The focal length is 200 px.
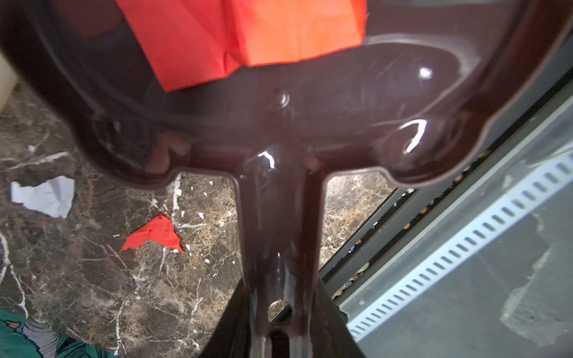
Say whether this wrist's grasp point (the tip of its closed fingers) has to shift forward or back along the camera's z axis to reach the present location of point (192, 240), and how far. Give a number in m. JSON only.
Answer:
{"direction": "forward", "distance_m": 0.166}

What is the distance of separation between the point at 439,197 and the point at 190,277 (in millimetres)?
329

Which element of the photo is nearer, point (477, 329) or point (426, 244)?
point (426, 244)

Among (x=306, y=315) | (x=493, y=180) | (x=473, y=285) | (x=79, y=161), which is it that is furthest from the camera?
(x=473, y=285)

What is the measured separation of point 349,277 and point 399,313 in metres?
0.10

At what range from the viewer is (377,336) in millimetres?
305

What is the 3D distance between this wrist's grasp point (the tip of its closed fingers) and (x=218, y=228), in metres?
0.17

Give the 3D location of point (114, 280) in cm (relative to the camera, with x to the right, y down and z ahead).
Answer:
(-25.1, 15.2, 30.3)

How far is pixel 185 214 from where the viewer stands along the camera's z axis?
24.4cm

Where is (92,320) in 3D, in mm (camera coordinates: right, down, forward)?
(-327, 240, 348)

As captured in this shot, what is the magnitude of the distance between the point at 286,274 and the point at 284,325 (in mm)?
24

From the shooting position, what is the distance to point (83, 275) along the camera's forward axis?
0.30m

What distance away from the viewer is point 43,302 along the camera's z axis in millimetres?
338

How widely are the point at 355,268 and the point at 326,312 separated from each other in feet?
0.74

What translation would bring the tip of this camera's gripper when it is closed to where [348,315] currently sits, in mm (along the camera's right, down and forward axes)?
(99, 142, 197)

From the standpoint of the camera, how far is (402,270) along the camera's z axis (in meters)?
0.25

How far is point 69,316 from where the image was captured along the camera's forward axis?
34.8 centimetres

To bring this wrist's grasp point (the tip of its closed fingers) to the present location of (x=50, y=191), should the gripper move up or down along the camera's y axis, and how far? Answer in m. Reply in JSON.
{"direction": "up", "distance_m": 0.031}

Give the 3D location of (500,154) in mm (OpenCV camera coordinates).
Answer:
(207, -16, 189)

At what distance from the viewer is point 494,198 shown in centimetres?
20.5

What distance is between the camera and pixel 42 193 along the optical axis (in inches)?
8.78

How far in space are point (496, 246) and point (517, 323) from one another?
0.460 feet

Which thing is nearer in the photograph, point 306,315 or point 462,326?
point 306,315

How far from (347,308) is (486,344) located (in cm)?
21.1

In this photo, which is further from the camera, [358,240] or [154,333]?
[154,333]

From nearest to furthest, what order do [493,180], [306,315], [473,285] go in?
[306,315]
[493,180]
[473,285]

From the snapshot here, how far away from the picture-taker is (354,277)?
26.8 centimetres
